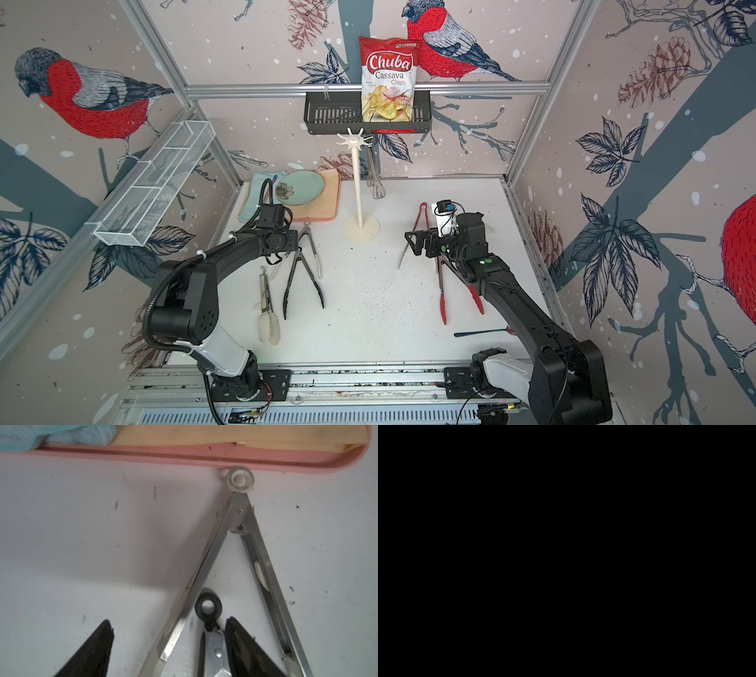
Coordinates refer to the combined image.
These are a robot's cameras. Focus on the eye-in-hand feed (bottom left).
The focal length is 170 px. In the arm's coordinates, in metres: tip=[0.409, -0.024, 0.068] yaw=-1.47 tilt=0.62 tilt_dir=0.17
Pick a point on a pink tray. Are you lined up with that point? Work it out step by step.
Pink tray: pixel (161, 456)
Spot straight below the gripper: (169, 602)
Gap right in the picture ≈ -0.007 m
Gap up in the picture ≈ 0.131 m
Picture right, in the arm's axes = (cos(yaw), sin(yaw)) = (cos(-1.47), sin(-1.47)) = (0.101, -0.995)
Picture up, in the arm's axes = (-sin(yaw), cos(yaw)) = (0.995, 0.101)
Move = gap right × picture right + gap up × picture up = -0.007 × (0.101, -0.995) + 0.131 × (0.995, 0.101) = (0.130, 0.020) m
Target = tip + move = (0.409, -0.024) + (0.130, 0.020) = (0.539, -0.004) m
Distance to move = √(0.130² + 0.020²) = 0.132 m
Lined up (within 0.02 m)? 0.132 ≥ 0.02, so no
